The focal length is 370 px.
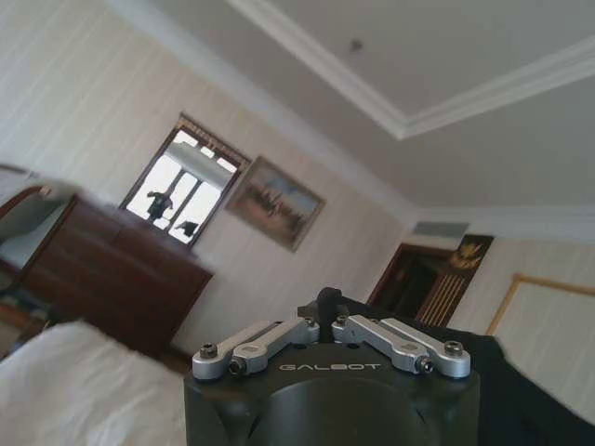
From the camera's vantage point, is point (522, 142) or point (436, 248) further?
point (436, 248)

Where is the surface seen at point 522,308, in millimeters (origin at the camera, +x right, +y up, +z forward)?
(1364, -496, 2210)

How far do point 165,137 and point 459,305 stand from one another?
2.704m

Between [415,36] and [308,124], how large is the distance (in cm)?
156.4

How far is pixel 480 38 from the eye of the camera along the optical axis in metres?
1.687

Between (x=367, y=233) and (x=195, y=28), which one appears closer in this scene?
(x=195, y=28)

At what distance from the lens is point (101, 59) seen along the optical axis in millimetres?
2942

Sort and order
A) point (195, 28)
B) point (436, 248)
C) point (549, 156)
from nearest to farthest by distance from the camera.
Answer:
1. point (549, 156)
2. point (195, 28)
3. point (436, 248)

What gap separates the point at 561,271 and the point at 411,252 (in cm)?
147.1

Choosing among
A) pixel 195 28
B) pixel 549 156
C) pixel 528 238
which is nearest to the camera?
pixel 549 156

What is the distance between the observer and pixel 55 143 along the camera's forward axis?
2.886m

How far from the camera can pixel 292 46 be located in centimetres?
240.8

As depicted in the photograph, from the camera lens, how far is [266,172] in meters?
3.378

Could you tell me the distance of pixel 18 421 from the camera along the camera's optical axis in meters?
0.812

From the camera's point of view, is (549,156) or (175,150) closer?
(549,156)

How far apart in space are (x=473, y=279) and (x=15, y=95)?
372.0 centimetres

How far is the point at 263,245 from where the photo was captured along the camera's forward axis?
3416 millimetres

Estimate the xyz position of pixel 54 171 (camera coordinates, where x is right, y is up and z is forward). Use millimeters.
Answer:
(-1938, 445, 2896)

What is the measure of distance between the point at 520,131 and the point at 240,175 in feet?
7.172

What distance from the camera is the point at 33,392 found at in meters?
0.915

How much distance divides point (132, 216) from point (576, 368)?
9.967 ft

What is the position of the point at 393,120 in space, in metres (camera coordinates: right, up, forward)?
(0.691, 0.777, 2.652)

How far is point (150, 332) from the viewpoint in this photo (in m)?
2.738
